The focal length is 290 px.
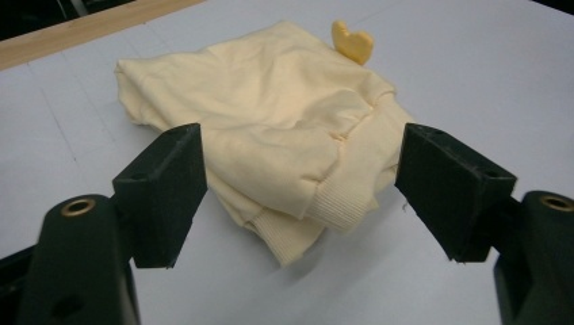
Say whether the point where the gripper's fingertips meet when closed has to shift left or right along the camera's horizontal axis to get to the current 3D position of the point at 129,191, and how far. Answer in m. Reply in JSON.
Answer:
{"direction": "left", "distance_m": 0.044}

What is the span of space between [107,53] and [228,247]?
24.9cm

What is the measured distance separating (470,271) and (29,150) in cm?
32.1

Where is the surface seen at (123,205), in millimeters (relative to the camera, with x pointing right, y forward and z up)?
(-41, 74, -11)

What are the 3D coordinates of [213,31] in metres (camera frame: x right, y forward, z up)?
(-0.081, 0.321, 0.144)

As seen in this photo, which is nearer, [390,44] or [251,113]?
[251,113]

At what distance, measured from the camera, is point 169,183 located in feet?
0.263

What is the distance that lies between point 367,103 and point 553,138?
0.172 metres

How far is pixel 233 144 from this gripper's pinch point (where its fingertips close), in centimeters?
6.7

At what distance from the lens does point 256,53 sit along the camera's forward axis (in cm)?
25.1

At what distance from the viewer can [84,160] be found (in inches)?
8.63

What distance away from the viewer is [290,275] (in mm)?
173

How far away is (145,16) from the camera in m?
0.361

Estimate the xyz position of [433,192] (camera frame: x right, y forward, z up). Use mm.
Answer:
(45, 90, -9)

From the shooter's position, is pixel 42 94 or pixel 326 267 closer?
pixel 326 267

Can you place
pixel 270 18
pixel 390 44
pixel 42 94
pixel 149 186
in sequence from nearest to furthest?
pixel 149 186, pixel 42 94, pixel 390 44, pixel 270 18

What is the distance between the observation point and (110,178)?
0.211 meters

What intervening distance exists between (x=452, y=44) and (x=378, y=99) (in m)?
0.191

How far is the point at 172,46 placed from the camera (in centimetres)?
30.5

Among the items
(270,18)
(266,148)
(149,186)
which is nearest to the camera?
(149,186)

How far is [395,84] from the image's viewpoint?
0.275 m

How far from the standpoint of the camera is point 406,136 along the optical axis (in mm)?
102

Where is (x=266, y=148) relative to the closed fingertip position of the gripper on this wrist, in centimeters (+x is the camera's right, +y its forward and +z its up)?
(-1.6, 5.4, 0.3)

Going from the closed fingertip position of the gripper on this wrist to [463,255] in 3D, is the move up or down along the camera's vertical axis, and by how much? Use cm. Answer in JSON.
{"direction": "down", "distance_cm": 3.0}

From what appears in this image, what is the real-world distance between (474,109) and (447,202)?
0.218 m

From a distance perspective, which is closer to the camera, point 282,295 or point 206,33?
point 282,295

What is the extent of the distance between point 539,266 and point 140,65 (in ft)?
0.771
